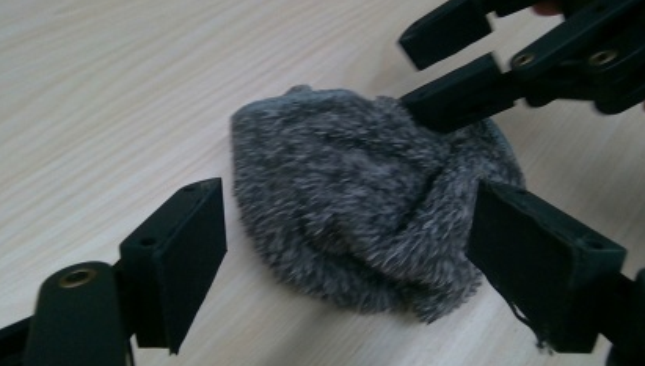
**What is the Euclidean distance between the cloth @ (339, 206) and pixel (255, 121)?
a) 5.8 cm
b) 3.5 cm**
a) 5.8 cm

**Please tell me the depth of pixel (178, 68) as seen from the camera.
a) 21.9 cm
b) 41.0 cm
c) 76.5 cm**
a) 21.9 cm

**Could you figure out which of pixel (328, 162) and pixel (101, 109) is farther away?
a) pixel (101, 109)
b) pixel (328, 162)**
a) pixel (101, 109)

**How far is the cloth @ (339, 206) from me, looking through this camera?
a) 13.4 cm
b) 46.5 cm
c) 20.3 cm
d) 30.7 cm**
a) 13.4 cm

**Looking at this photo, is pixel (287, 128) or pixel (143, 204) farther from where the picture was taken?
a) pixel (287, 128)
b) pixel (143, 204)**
b) pixel (143, 204)

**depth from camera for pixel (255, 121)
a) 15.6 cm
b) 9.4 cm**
a) 15.6 cm

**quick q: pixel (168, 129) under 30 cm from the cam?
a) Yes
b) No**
a) Yes

